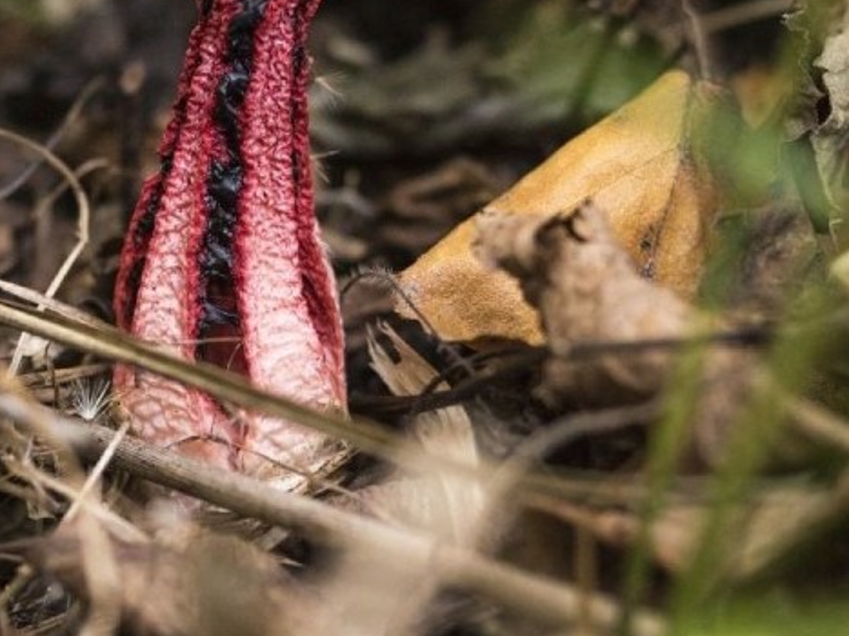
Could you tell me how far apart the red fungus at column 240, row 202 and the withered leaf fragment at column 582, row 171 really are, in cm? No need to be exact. 4cm
